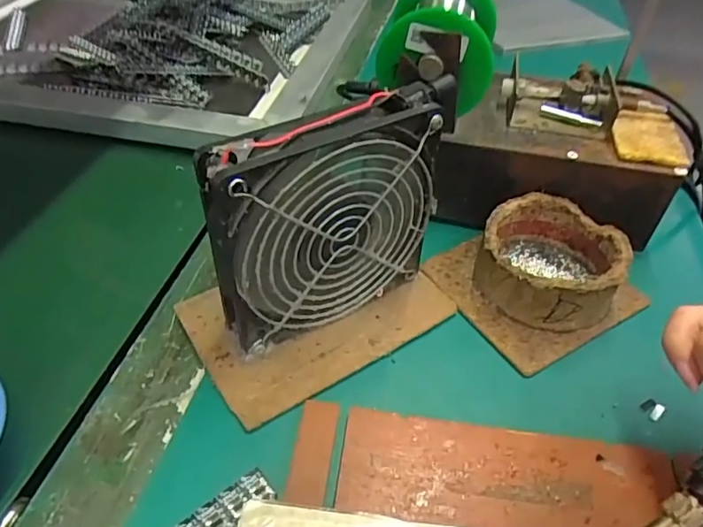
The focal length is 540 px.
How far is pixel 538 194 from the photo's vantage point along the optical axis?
0.346 m

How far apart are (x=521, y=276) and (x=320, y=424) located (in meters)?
0.136

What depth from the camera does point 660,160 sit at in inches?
12.94

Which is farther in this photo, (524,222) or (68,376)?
(524,222)

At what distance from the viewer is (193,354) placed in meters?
0.300

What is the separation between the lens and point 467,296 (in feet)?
1.104

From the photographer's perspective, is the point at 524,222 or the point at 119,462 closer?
the point at 119,462

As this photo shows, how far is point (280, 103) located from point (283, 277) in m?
0.255

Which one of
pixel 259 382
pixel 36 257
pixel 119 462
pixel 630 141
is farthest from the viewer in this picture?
pixel 36 257

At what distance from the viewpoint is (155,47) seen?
52.7cm

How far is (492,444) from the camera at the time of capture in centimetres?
26.0

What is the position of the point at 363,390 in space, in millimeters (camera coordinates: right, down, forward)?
(6, 66, 281)

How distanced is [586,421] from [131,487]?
22.7cm

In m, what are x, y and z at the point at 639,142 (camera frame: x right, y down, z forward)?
(0.182, -0.076, 0.340)

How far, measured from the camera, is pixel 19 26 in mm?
588

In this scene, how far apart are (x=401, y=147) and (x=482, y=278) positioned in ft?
0.378

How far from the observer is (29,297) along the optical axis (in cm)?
34.9

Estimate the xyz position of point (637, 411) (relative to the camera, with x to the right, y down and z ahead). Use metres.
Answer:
(0.151, 0.078, 0.283)

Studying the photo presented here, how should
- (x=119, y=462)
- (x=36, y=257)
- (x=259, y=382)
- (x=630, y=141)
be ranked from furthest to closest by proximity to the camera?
(x=36, y=257)
(x=630, y=141)
(x=259, y=382)
(x=119, y=462)

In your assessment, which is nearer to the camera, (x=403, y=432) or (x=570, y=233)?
(x=403, y=432)

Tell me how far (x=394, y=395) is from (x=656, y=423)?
136 millimetres

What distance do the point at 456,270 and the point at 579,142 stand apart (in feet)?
0.371

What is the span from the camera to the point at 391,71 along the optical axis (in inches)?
13.04
